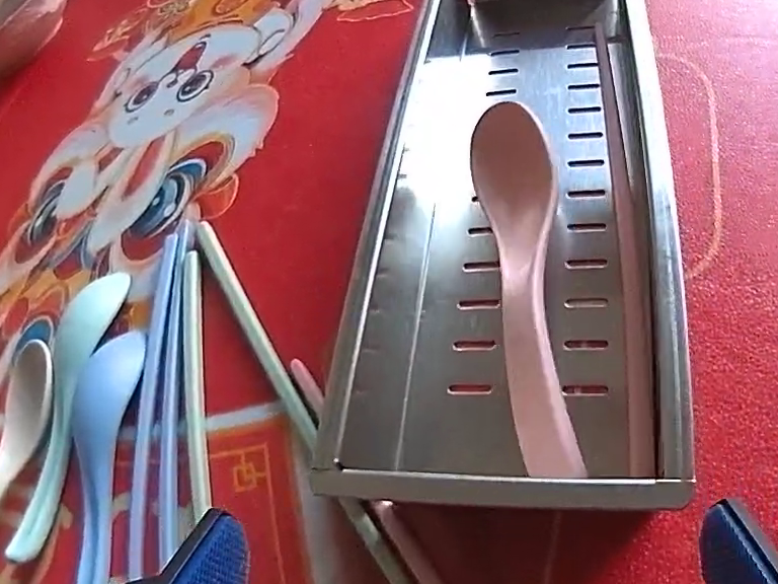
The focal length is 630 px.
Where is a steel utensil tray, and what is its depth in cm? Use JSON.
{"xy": [368, 287], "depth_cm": 18.2}
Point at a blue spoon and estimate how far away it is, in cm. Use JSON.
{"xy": [99, 430], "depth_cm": 21.8}
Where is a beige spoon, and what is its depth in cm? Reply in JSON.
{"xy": [6, 449], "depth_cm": 23.4}
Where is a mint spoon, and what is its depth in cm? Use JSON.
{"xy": [69, 378], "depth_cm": 23.8}
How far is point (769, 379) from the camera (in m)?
0.181
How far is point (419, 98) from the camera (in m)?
0.229
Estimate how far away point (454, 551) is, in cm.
18.2
